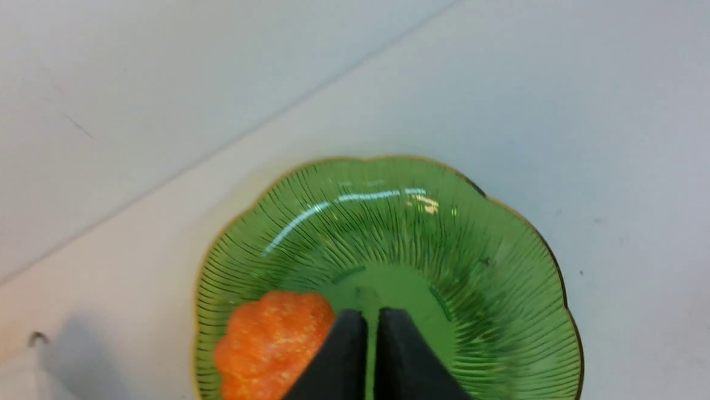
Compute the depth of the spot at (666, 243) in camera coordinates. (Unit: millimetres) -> 441 mm.
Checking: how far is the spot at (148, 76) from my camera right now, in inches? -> Maybe 13.6 in.
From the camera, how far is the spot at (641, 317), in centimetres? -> Estimated at 40.4 cm.
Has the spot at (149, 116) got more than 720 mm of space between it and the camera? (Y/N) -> N
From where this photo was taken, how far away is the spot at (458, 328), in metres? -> That's 0.377 m.
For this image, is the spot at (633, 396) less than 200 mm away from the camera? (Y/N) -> N
